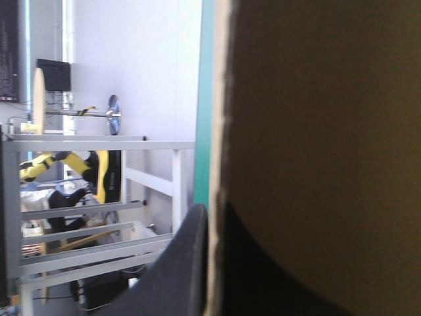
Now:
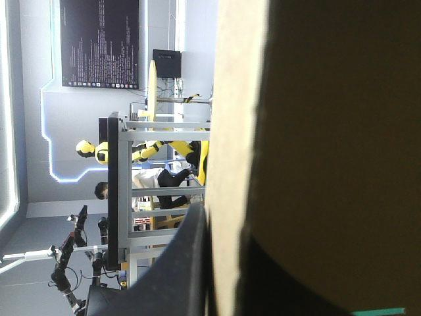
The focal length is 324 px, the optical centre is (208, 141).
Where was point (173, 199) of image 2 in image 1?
[67, 224]
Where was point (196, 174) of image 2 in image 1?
[94, 193]
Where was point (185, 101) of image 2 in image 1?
[79, 114]
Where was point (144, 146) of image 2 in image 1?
[30, 164]
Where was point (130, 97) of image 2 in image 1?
[9, 111]
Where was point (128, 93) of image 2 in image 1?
[6, 106]
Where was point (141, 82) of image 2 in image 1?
[21, 95]
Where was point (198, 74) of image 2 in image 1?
[92, 86]
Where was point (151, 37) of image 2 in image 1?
[34, 45]
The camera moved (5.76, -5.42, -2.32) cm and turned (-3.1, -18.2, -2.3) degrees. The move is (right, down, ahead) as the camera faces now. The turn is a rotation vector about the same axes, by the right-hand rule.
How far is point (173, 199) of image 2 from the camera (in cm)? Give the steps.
In image 1: (67, 224)
Lens distortion: small
With the camera's turn undone = (67, 224) rotated by (3.1, 18.2, 2.3) degrees = (176, 196)
Shift in x = 176 − 173 = 3 px, too small to triangulate
Estimated depth ≈ 323.0 cm
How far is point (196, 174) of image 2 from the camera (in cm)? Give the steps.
In image 1: (94, 193)
Lens distortion: small
With the camera's turn undone = (94, 193) rotated by (3.1, 18.2, 2.3) degrees = (200, 170)
Shift in x = 200 − 196 = 4 px, too small to triangulate
Estimated depth ≈ 350.9 cm
